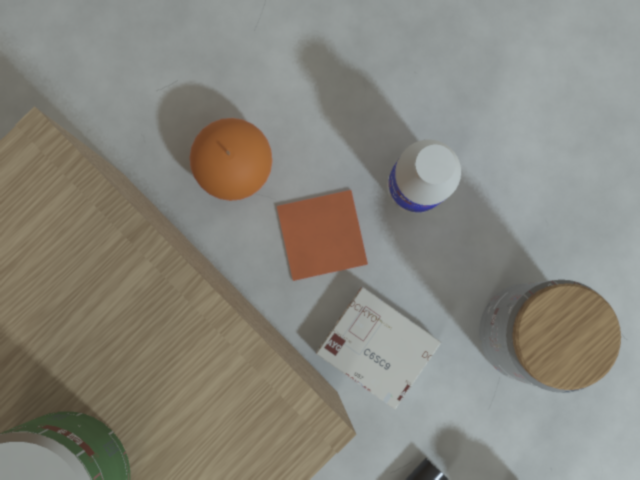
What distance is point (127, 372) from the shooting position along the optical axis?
610 mm

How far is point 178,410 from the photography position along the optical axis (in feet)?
1.999

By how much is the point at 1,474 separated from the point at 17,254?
156mm

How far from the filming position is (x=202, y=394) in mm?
610

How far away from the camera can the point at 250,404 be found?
610 millimetres

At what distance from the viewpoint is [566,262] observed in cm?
93.0

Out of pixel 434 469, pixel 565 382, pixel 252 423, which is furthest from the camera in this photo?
pixel 434 469

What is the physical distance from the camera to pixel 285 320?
922mm

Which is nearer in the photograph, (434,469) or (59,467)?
(59,467)

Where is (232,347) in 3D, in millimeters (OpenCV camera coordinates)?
(-50, 62, 612)

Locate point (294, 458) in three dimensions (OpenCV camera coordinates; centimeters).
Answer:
(-1.5, 12.5, 60.9)

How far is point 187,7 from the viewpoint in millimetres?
938

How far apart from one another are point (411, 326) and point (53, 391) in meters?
0.369

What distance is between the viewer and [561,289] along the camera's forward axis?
30.73 inches

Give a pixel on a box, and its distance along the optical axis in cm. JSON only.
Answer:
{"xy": [378, 347], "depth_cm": 89.6}

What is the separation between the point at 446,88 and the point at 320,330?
0.788 ft

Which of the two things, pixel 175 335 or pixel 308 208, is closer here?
pixel 175 335

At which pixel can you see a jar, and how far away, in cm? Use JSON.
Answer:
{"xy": [551, 334], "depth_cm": 77.8}

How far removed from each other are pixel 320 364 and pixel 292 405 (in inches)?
12.23
